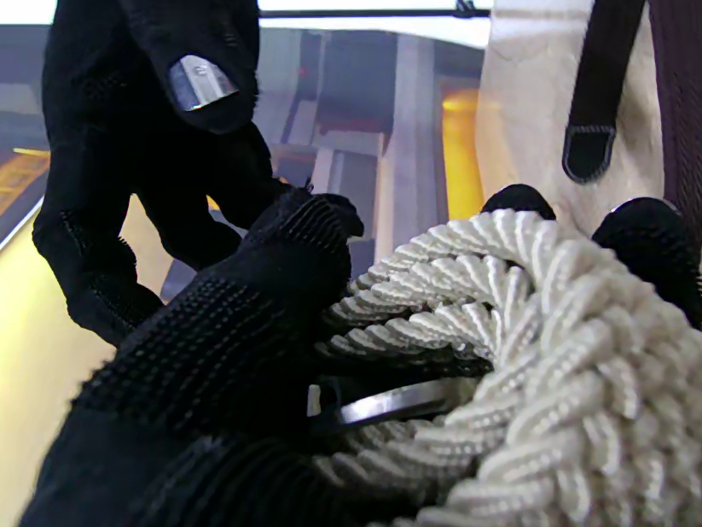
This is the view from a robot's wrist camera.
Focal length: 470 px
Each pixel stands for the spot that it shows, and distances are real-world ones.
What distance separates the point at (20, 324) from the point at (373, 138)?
roughly 564 millimeters
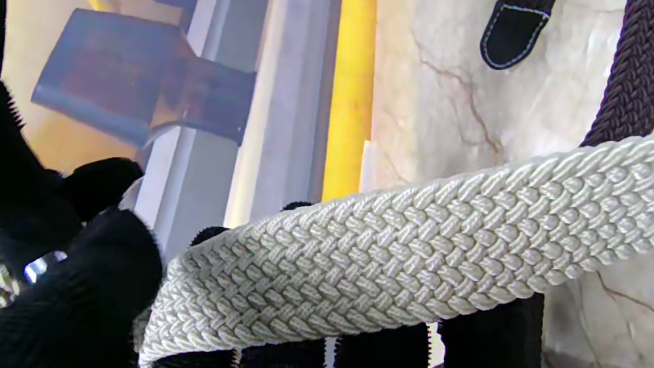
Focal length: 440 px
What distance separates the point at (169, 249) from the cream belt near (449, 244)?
roughly 409 millimeters
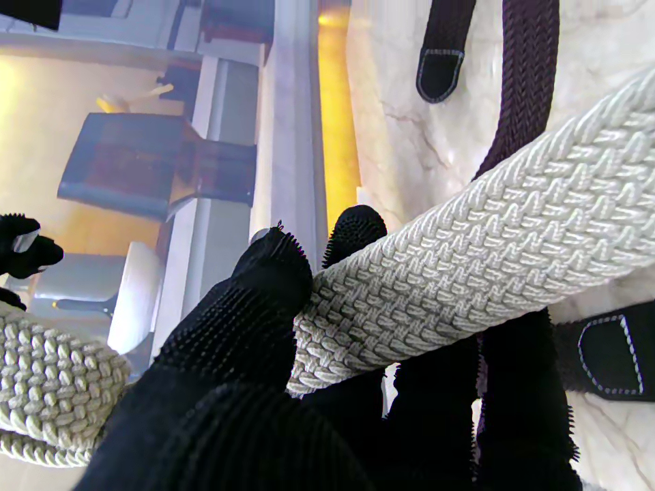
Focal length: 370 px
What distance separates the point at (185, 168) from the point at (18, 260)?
roughly 429 millimeters
